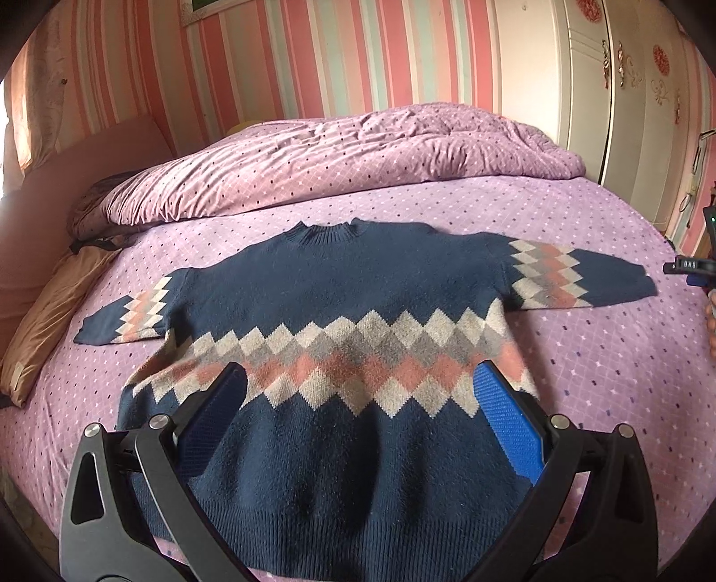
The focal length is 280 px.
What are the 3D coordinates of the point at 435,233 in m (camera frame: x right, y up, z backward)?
(0.147, 0.101, -0.506)

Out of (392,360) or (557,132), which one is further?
(557,132)

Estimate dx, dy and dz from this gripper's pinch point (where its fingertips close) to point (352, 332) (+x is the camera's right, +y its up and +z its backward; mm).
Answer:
(-7, -22, -215)

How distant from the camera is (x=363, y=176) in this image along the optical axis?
0.700 meters

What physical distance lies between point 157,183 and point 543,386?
111.4cm

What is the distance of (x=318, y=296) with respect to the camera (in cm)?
41.6

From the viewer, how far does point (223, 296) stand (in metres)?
0.453

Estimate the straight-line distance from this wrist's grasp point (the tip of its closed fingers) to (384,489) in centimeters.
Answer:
16.7

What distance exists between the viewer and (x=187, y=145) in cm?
141.4

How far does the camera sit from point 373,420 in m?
0.265

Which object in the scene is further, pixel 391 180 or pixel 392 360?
pixel 391 180

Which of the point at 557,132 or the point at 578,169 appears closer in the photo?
the point at 578,169

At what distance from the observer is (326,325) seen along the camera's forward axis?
36.6 cm

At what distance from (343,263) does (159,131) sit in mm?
1836

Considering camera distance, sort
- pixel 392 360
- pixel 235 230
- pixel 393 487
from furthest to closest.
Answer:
pixel 235 230
pixel 392 360
pixel 393 487

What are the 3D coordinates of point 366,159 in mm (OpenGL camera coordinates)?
(24, 346, -698)

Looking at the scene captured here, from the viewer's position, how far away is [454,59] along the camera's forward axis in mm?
1123

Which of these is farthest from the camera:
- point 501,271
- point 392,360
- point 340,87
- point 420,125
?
point 340,87

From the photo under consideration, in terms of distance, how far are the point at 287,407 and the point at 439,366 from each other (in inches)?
6.99

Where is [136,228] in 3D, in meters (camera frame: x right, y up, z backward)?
(-0.819, 0.214, -0.766)

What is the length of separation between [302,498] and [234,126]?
1.818 m

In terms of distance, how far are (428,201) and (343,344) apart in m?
0.455

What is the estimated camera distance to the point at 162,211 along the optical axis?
718 mm

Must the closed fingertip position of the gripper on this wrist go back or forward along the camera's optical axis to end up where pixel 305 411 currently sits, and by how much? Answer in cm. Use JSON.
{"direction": "forward", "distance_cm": 12.5}

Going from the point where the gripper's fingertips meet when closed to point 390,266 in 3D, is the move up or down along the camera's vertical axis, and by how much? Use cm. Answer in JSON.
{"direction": "up", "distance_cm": 6.8}

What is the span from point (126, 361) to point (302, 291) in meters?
0.367

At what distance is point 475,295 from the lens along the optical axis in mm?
370
